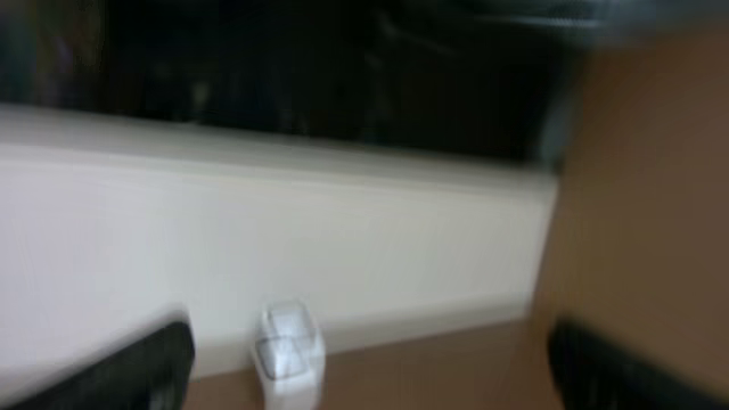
the surface at (x=535, y=140) vs the surface at (x=710, y=172) depth delta ... 10.6 inches
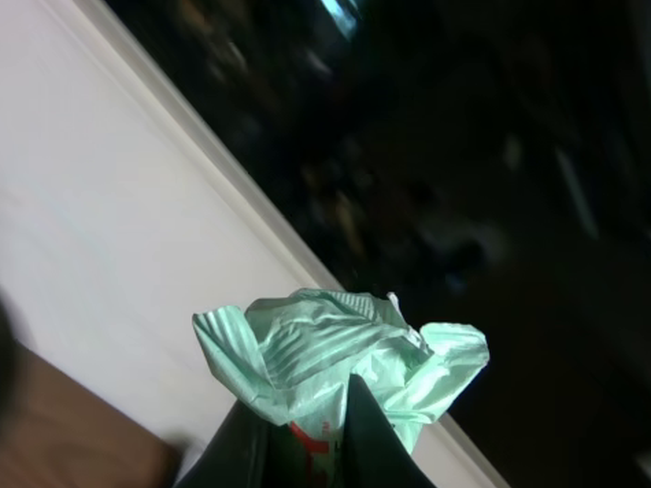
the surface at (x=388, y=363) vs the surface at (x=351, y=396) depth delta ... 0.8 inches
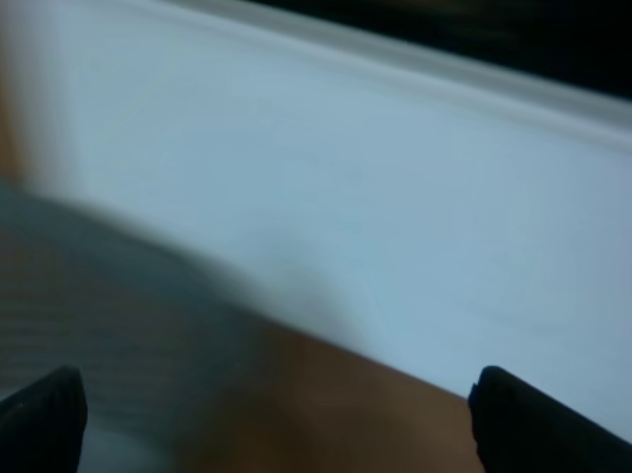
the surface at (x=263, y=216) vs the surface at (x=399, y=172) depth delta ... 3.4 inches
